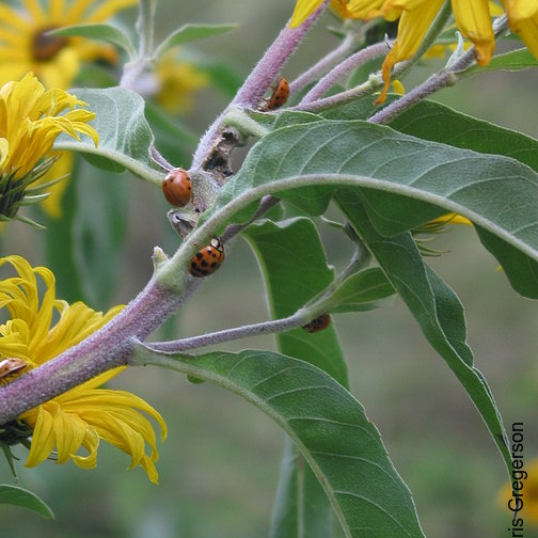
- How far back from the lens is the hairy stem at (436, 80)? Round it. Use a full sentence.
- The scene depth at the hairy stem at (436, 80) is 0.33 m.
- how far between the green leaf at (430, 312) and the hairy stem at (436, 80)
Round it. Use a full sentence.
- From the green leaf at (430, 312) to the hairy stem at (436, 80) it is 0.05 m.
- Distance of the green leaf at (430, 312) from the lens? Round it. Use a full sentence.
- The distance from the camera to the green leaf at (430, 312) is 0.31 m.
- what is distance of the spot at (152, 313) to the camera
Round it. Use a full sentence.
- In camera coordinates, the spot at (152, 313) has a depth of 0.32 m.
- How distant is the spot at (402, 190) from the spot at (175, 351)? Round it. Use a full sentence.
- The straight-line distance between the spot at (175, 351) and the spot at (402, 190) is 0.06 m.
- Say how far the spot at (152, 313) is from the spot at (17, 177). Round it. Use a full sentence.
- In the real scene, the spot at (152, 313) and the spot at (17, 177) are separated by 0.05 m, point to point.
